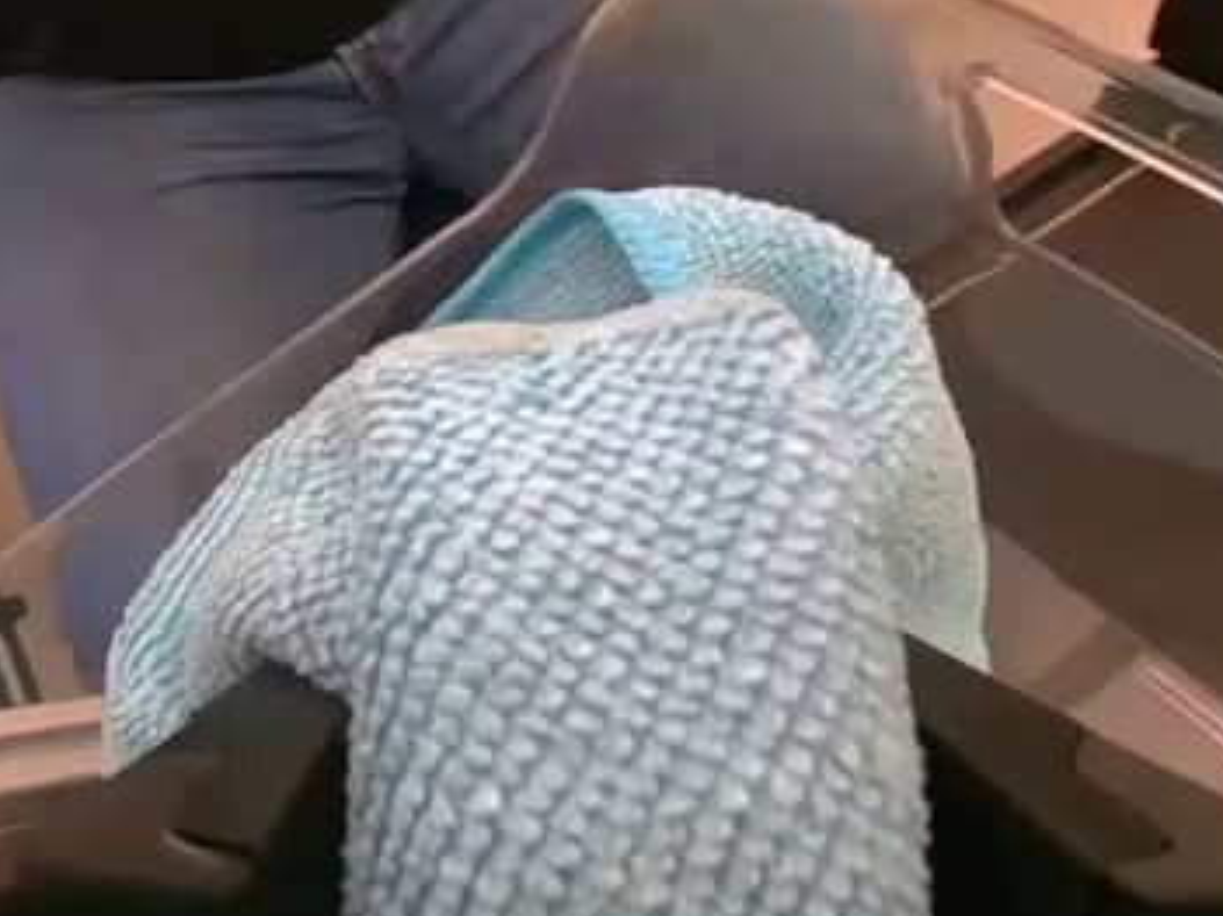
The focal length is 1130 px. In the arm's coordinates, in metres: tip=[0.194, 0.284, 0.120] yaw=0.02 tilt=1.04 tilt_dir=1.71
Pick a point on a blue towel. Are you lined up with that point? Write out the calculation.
Blue towel: at (594, 565)
Spot straight below the gripper: (606, 626)
Offset right in the image: about 0.004 m
Offset up in the image: about -0.013 m (measured parallel to the ground, though from here the point appears above the landing spot)
Image right, in the arm's axes = (cos(yaw), sin(yaw)) = (cos(0.02), sin(0.02)) = (1.000, 0.020)
Image up, in the arm's axes = (-sin(yaw), cos(yaw)) = (-0.020, 1.000)
Move = offset right * image right + offset up * image up = 0.004 * (1.000, 0.020) + (-0.013) * (-0.020, 1.000) = (0.004, -0.013) m
Target = tip + move = (0.194, 0.284) + (0.004, -0.013) = (0.198, 0.271) m
Distance to move = sqrt(0.004^2 + (-0.013)^2) = 0.014 m
Lined up (within 0.02 m)? 0.014 < 0.02, so yes
